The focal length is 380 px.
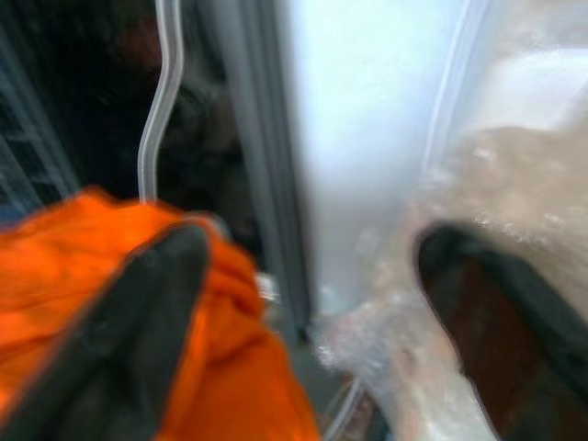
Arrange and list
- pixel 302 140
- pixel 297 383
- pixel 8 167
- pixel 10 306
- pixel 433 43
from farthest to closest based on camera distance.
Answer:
pixel 8 167, pixel 302 140, pixel 433 43, pixel 297 383, pixel 10 306

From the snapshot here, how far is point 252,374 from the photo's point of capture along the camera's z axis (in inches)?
10.68

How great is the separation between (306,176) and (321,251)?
203 mm

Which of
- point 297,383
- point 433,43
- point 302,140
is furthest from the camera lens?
point 302,140

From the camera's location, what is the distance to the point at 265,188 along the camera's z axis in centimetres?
76.1

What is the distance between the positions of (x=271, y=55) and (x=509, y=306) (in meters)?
0.61

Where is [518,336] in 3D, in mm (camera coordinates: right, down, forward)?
(38, 20, 64)

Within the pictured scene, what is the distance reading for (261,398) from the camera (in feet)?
0.86

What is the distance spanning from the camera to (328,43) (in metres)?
0.59

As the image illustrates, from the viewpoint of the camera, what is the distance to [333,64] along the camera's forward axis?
0.61 m

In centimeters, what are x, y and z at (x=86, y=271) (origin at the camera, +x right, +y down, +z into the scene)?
(-14.7, 3.6, 26.1)

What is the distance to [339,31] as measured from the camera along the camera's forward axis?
57.1 centimetres

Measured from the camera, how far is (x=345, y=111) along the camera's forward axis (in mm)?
650

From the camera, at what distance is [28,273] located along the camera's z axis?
251mm

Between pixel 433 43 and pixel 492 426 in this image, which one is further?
pixel 433 43

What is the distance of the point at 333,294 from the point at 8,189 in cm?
91.9

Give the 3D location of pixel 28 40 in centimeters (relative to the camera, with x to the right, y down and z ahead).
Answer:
(-62.0, -41.4, 86.2)

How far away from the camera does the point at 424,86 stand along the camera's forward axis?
0.56m

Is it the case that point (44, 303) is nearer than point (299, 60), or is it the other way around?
point (44, 303)

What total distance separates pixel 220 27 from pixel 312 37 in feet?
0.47

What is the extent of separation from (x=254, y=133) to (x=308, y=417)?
1.685 ft

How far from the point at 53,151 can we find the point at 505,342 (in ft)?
3.67

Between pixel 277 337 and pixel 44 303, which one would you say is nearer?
pixel 44 303
